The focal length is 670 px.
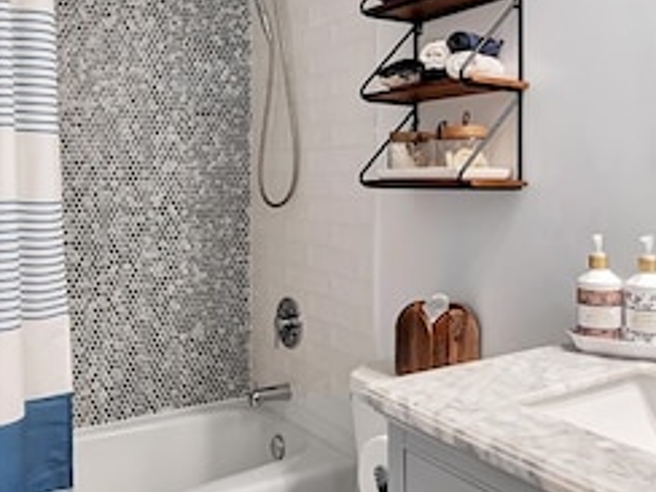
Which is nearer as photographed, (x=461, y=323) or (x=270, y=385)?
(x=461, y=323)

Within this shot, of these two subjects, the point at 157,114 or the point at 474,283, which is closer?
the point at 474,283

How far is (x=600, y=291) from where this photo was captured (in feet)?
3.80

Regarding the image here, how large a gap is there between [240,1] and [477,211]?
145cm

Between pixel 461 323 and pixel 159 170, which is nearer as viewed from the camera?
pixel 461 323

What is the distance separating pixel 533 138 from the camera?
144 cm

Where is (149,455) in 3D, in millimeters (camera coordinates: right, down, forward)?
(-604, 695, 2409)

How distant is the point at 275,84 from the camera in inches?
94.7

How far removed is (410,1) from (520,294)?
0.71m

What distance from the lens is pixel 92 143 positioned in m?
2.31

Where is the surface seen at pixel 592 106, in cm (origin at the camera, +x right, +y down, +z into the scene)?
(53, -28, 130)

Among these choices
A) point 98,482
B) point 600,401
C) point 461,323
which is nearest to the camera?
point 600,401

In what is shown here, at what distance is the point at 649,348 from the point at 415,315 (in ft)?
1.97

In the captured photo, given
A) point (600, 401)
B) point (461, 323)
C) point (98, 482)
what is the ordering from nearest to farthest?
point (600, 401)
point (461, 323)
point (98, 482)

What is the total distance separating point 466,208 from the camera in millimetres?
1628

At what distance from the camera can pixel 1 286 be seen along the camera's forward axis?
137 cm

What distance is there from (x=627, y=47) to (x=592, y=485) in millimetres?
870

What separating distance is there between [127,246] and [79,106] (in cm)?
51

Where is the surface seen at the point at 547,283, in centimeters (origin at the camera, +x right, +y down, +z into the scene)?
(47, 7, 143)

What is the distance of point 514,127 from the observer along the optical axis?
4.86 ft

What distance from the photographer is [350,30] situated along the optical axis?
1978 mm

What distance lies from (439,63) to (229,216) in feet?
4.41

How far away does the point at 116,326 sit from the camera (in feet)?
7.91
